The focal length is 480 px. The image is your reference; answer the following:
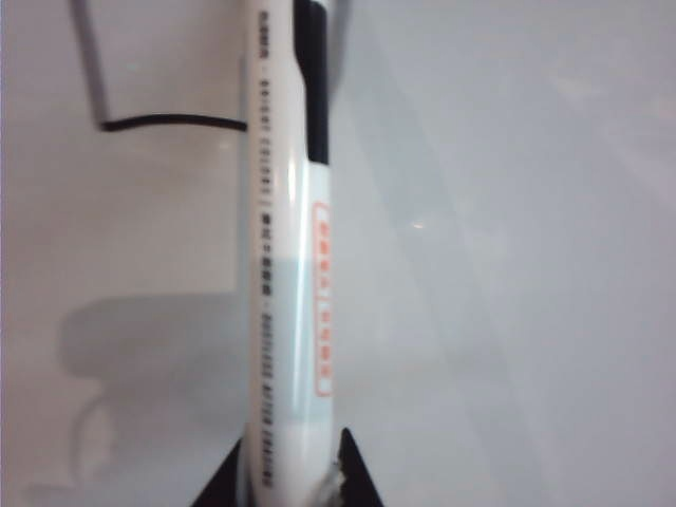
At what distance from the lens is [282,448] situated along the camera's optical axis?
0.08 m

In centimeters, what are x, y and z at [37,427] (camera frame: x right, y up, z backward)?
(-14.8, -8.5, -23.3)

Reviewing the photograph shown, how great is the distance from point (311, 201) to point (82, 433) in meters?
0.21

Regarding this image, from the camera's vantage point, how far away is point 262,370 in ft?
0.28

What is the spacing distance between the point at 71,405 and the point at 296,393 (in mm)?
192

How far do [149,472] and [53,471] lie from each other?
0.05m

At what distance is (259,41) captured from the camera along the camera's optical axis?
8.9cm

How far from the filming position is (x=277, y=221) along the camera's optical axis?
85mm

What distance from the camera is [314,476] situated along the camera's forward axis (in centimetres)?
8.4

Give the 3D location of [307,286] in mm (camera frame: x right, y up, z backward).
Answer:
(-7, -6, -87)

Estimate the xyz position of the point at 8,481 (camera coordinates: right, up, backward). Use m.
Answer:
(-0.178, -0.122, -0.253)

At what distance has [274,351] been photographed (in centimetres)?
8.5

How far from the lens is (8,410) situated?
0.23 m

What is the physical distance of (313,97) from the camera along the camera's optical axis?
9.1 centimetres

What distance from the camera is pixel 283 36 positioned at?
0.294 ft

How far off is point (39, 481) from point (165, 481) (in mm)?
72

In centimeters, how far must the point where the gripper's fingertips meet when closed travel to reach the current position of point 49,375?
18.4
